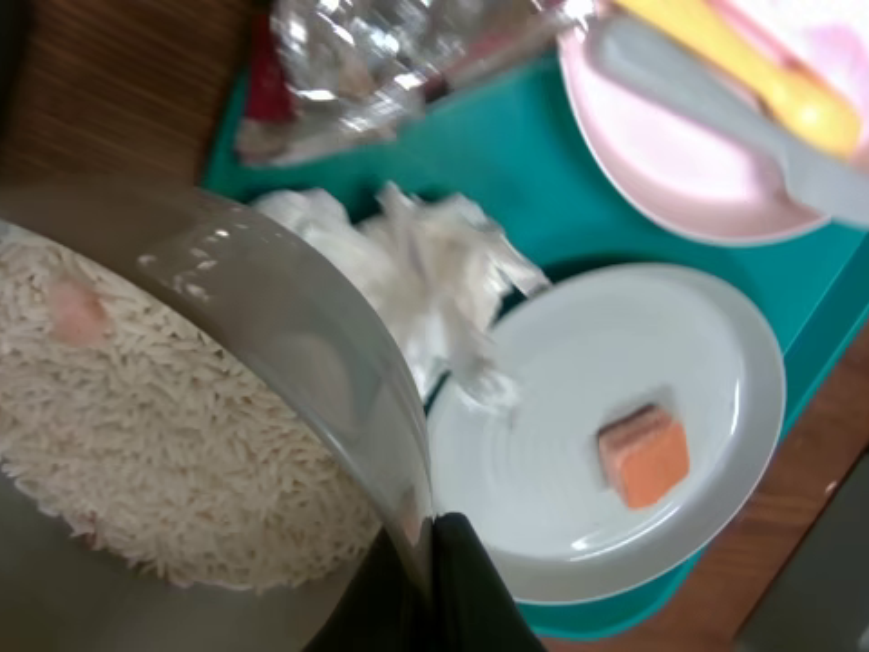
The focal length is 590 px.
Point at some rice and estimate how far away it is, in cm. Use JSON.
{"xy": [138, 431], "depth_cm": 11.2}
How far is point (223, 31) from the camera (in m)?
0.201
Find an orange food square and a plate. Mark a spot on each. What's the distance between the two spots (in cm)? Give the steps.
Orange food square: at (645, 455), depth: about 27.4 cm
Plate: at (639, 334), depth: about 27.5 cm
Difference in the image plane: about 5.7 cm
Depth difference = 27.5 - 27.4 = 0.1 cm
Total distance = sqrt(difference in the image plane^2 + depth difference^2) = sqrt(5.7^2 + 0.1^2) = 5.7 cm
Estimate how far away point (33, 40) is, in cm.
19.1
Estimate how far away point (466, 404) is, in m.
0.268
